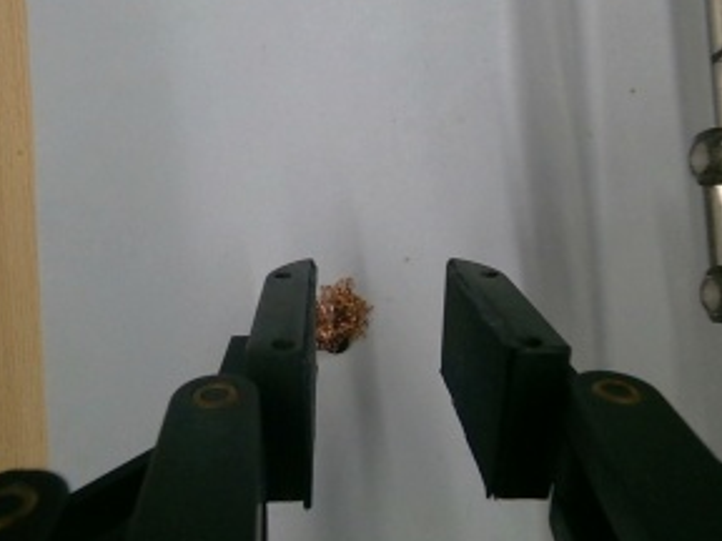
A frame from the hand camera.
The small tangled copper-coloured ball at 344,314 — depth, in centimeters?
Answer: Somewhere near 14.5 cm.
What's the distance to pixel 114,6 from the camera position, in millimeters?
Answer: It's roughly 146 mm from the lens.
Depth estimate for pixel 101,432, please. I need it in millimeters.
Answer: About 144 mm.
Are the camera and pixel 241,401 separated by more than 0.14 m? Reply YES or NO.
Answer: NO
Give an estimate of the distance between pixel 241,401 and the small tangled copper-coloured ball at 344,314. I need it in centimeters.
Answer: Roughly 7.8 cm.
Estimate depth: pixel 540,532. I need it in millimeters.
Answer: About 144 mm from the camera.
